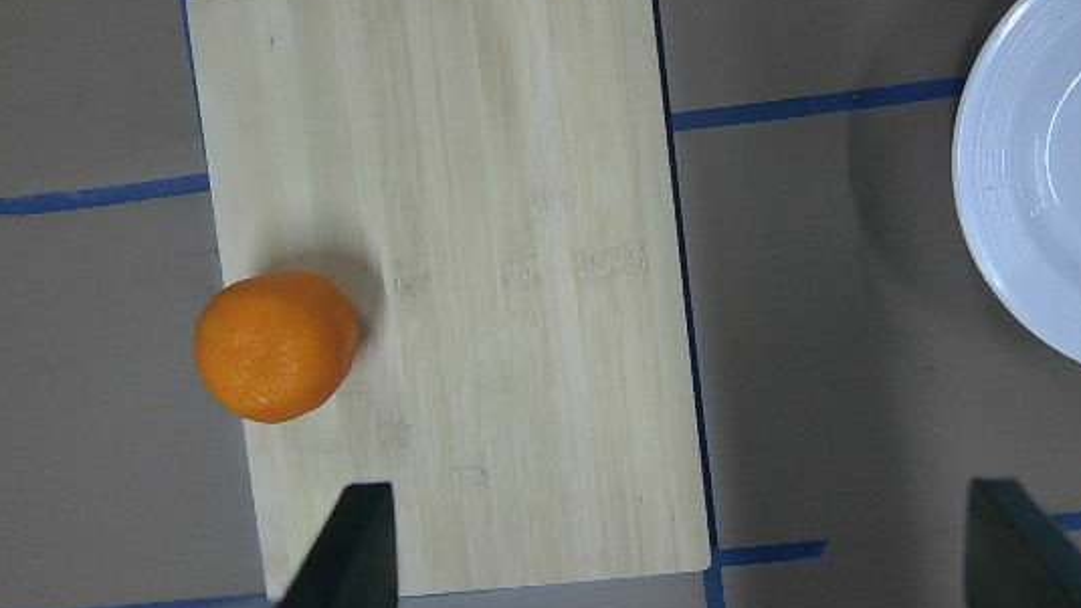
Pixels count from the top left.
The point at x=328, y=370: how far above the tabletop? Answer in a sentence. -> Relative to the tabletop, the height of the point at x=328, y=370 is 6.4 cm.
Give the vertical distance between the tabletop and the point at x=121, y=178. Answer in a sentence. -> Measured up from the tabletop, the point at x=121, y=178 is at 0.0 cm.
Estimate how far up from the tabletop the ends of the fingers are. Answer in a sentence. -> To bring its tips level with the tabletop, the hand must descend 34.3 cm.
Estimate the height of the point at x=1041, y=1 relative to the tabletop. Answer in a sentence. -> Relative to the tabletop, the height of the point at x=1041, y=1 is 3.4 cm.
